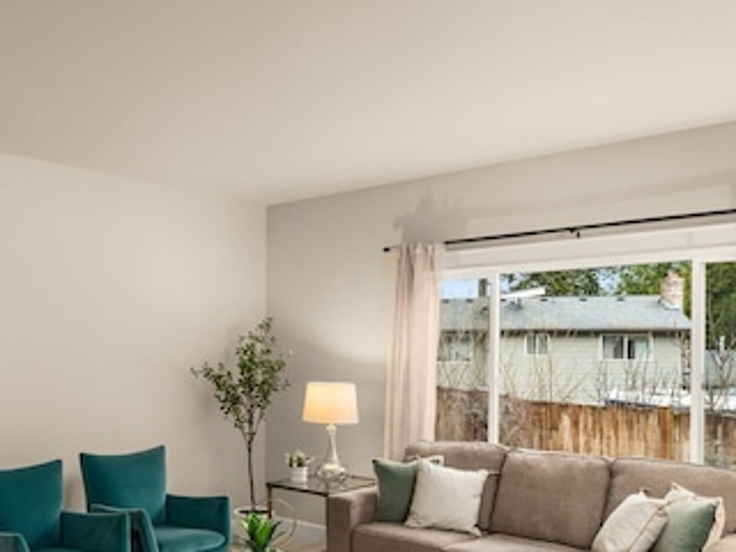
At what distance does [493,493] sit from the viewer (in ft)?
14.9

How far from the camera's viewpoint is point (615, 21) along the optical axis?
3079 millimetres

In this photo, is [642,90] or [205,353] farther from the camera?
[205,353]

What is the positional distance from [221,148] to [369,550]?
2.50m

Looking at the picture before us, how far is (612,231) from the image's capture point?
15.6 feet

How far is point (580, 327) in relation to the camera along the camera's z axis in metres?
5.00

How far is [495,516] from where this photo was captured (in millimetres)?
4466

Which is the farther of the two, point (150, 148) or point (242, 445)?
point (242, 445)

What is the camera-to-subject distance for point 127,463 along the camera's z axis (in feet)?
14.6

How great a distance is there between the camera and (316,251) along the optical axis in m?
6.00

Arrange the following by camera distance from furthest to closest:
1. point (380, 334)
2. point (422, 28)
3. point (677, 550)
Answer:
point (380, 334) → point (677, 550) → point (422, 28)

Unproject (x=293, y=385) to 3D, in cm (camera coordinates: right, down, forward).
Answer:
(-60, 87, 602)

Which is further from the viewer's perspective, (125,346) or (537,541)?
(125,346)

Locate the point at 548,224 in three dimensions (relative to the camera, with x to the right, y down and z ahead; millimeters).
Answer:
(1079, -300, 4978)

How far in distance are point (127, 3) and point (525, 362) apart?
11.4 feet

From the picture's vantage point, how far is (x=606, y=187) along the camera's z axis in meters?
4.81

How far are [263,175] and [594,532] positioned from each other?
3.03 metres

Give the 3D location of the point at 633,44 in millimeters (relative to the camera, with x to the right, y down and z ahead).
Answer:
(1016, -891, 3306)

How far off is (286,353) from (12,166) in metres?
2.54

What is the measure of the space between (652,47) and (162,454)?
3.42m

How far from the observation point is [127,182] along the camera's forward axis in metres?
5.23

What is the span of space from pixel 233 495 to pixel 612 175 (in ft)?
11.6

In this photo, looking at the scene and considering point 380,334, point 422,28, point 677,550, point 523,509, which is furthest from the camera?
point 380,334
